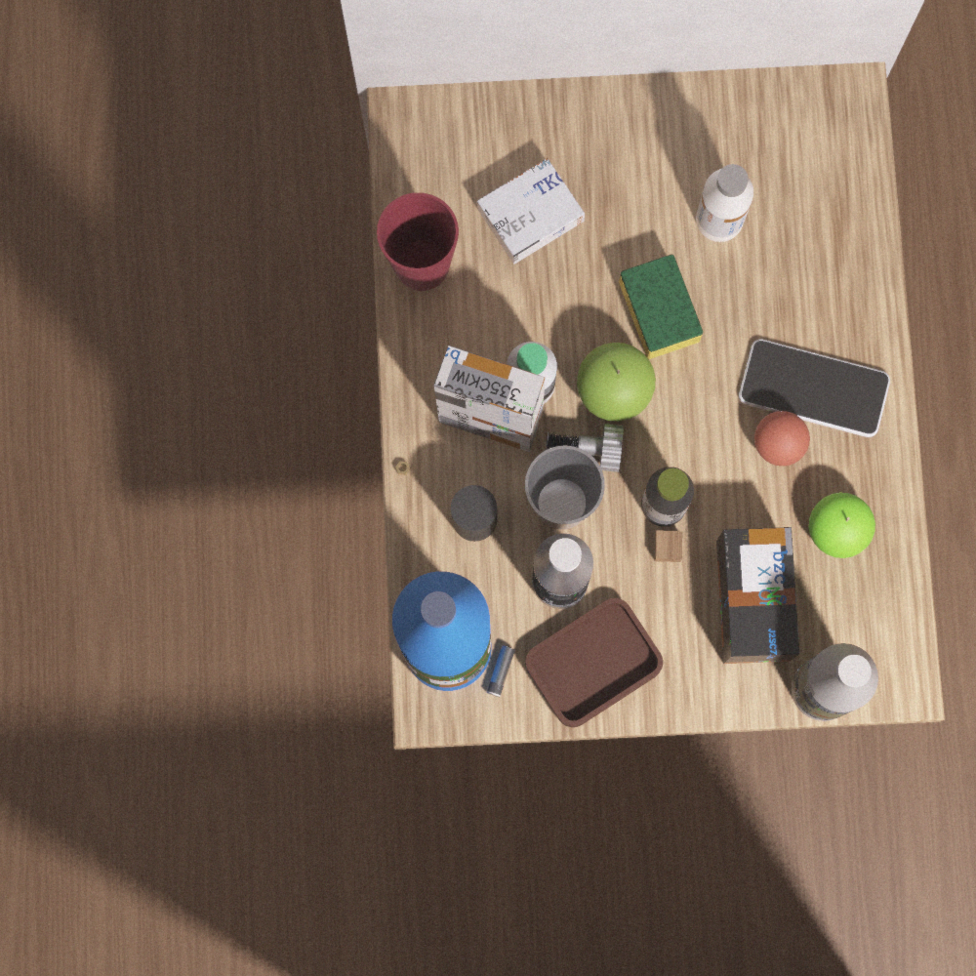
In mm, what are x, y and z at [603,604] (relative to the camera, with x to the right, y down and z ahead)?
(116, 117, 2073)

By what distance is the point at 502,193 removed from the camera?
2144 millimetres

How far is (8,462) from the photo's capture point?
2.746m

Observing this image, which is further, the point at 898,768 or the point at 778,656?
the point at 898,768

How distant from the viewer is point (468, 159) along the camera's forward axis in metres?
2.180

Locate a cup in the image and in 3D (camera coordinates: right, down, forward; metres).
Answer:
(564,486), at (0.078, -0.002, 2.111)

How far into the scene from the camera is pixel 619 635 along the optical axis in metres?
2.084

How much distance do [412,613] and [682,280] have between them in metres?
0.512

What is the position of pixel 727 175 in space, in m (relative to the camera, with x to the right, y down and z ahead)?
(0.237, -0.309, 2.041)

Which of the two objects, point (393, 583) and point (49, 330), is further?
point (49, 330)

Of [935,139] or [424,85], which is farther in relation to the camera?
[935,139]

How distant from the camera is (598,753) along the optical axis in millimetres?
2669

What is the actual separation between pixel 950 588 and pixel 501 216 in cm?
91.6

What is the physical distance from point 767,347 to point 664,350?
10.8cm

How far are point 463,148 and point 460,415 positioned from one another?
31.1cm

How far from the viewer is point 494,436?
6.905 ft

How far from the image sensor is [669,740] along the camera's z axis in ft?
8.766

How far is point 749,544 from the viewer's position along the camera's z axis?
2030 millimetres
